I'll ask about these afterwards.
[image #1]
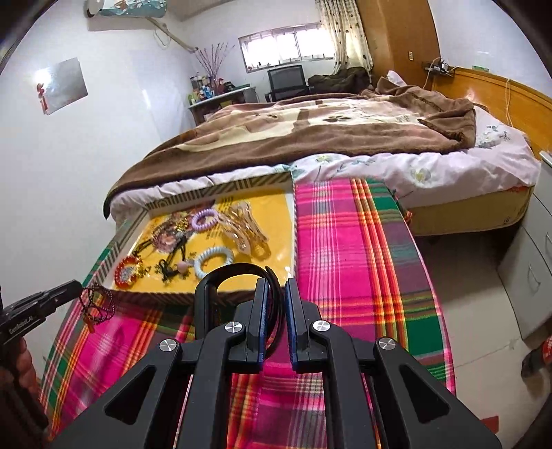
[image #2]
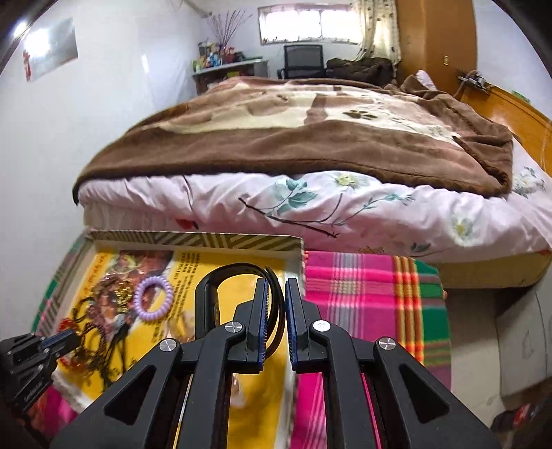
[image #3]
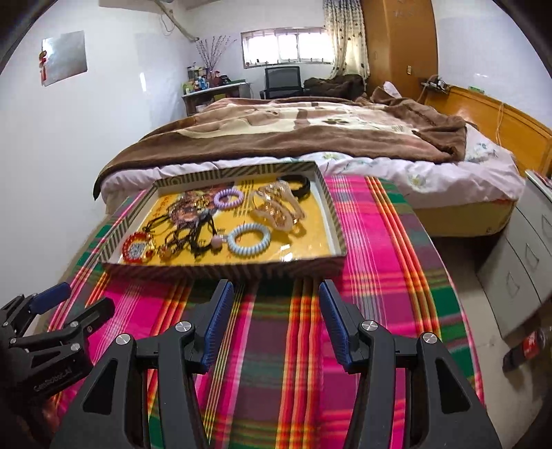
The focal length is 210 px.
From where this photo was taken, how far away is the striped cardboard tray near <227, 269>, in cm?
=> Roughly 20.9 cm.
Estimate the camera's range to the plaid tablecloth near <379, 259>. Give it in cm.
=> 23.2 cm or so.
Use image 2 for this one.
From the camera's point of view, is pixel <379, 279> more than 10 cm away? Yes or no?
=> yes
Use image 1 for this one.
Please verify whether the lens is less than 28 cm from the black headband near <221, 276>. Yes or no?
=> yes
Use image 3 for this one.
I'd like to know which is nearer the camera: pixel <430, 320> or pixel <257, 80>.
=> Pixel <430, 320> is nearer the lens.
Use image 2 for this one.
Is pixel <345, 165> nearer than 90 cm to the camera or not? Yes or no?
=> yes
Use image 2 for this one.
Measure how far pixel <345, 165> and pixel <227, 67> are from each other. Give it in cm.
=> It comes to 215.0 cm.
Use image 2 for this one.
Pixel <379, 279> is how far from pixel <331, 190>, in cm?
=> 21.5 cm
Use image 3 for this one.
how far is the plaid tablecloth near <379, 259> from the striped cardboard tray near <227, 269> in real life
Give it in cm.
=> It's about 17.5 cm.
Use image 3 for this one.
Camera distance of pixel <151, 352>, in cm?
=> Approximately 6.2 cm.
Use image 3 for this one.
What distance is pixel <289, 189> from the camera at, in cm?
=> Estimated at 27.1 cm.
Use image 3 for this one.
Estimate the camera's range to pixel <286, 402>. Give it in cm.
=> 13.0 cm, roughly.
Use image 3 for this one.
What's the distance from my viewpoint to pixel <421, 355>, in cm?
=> Maybe 5.4 cm.
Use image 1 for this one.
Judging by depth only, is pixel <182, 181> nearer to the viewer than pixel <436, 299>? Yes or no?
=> no
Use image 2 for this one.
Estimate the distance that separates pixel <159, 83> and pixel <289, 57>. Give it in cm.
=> They're about 136.7 cm apart.
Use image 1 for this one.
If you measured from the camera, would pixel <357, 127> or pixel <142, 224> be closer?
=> pixel <142, 224>
